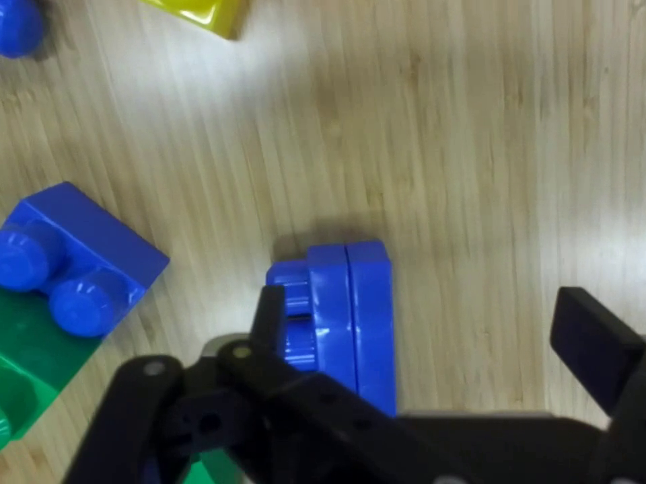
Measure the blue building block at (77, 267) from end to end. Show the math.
True size ~ 6.2 cm
Opposite edges: (9, 215), (131, 308)
Size in pixels = sqrt((131 - 9)**2 + (308 - 215)**2) = 153 px
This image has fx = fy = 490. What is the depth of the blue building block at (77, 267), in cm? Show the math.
Distance from the camera = focal length * true size / size in pixels = 490 * 6.2 / 153 = 19.9 cm
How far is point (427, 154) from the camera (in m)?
0.238
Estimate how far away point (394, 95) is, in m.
0.229
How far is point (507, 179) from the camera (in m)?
0.243
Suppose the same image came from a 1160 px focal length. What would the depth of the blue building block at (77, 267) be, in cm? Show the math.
Distance from the camera = focal length * true size / size in pixels = 1160 * 6.2 / 153 = 47.0 cm
